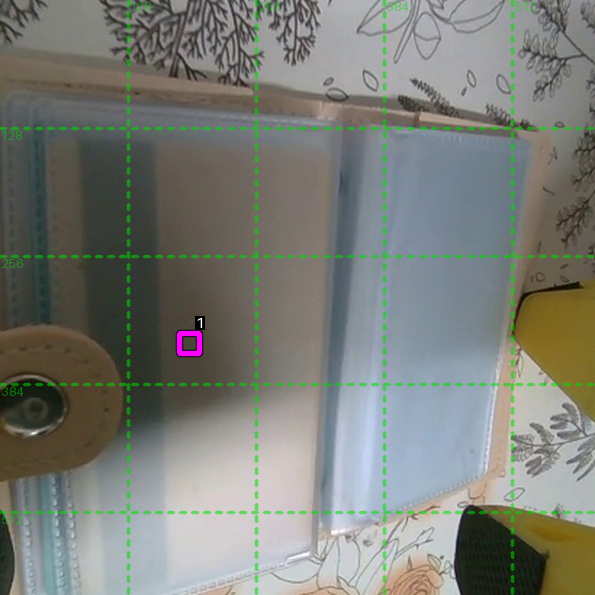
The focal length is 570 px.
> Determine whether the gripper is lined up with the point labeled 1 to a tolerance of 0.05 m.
Yes.
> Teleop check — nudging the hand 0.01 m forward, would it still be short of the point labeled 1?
Yes.
